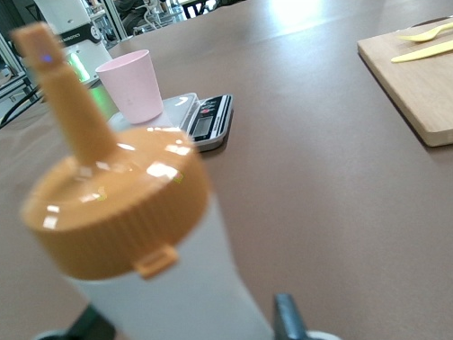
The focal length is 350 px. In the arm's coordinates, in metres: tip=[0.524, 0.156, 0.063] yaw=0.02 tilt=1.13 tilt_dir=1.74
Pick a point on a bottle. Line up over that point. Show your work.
Bottle: pixel (163, 270)
Going straight down, the gripper lands at: (195, 307)
Offset right in the image: about 0.008 m (measured parallel to the ground, though from here the point appears left of the landing spot)
Offset up in the image: about -0.023 m (measured parallel to the ground, though from here the point appears above the landing spot)
Image right, in the arm's axes = (cos(yaw), sin(yaw)) = (cos(0.02), sin(0.02)) = (1.000, 0.020)
Image up, in the arm's axes = (-sin(yaw), cos(yaw)) = (-0.020, 1.000)
Move = offset right * image right + offset up * image up = 0.008 * (1.000, 0.020) + (-0.023) * (-0.020, 1.000) = (0.008, -0.023) m
Goal = tip + move = (0.524, 0.156) + (0.008, -0.023) = (0.532, 0.133) m
Length of the move = sqrt(0.008^2 + (-0.023)^2) = 0.024 m
Lined up to begin with (within 0.02 m)? 0.024 >= 0.02, so no
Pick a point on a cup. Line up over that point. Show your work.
Cup: pixel (131, 85)
Going straight down, the gripper lands at: (195, 307)
Offset right in the image: about -0.092 m
Offset up in the image: about 0.341 m
Image right, in the arm's axes = (cos(yaw), sin(yaw)) = (cos(0.02), sin(0.02)) = (1.000, 0.020)
Image up, in the arm's axes = (-sin(yaw), cos(yaw)) = (-0.020, 1.000)
Move = offset right * image right + offset up * image up = -0.092 * (1.000, 0.020) + 0.341 * (-0.020, 1.000) = (-0.099, 0.339) m
Goal = tip + move = (0.524, 0.156) + (-0.099, 0.339) = (0.425, 0.495) m
Length of the move = sqrt((-0.099)^2 + 0.339^2) = 0.353 m
Lined up to begin with (within 0.02 m)? 0.353 >= 0.02, so no
